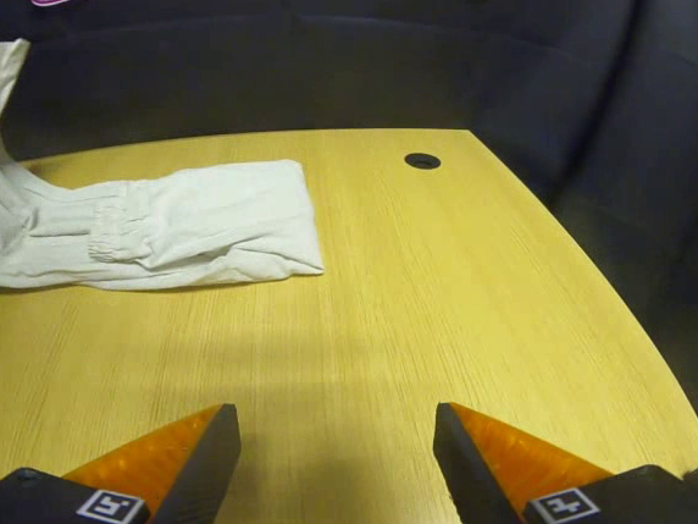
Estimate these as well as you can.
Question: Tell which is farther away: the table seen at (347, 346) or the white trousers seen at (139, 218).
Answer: My answer is the white trousers.

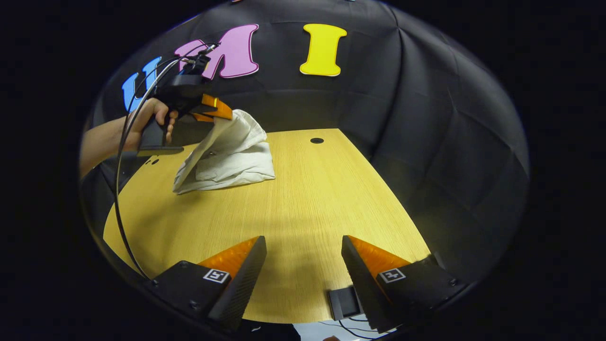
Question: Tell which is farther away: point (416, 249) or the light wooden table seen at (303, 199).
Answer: My answer is the light wooden table seen at (303, 199).

